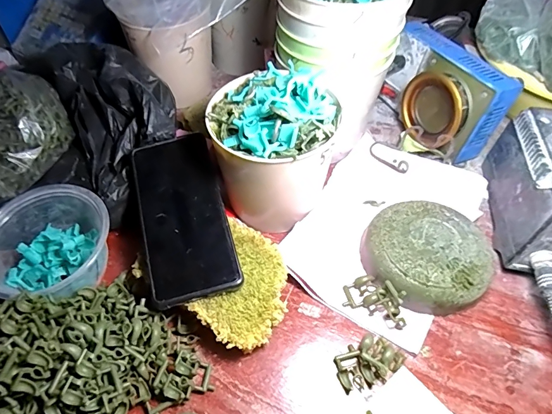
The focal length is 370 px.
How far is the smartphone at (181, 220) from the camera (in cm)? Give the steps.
Edges: (161, 141), (200, 297)
Real size across the view ≈ 14.7 cm
Apparent size = sqrt((200 - 161)^2 + (297 - 141)^2) = 161 px
Distance from the camera = focal length * real size / apparent size = 370 * 14.7 / 161 = 33.8 cm
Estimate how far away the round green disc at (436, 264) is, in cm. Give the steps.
Edges: (361, 259), (496, 259)
Real size across the view ≈ 12.2 cm
Apparent size = 496 - 361 = 135 px
Distance from the camera = focal length * real size / apparent size = 370 * 12.2 / 135 = 33.4 cm
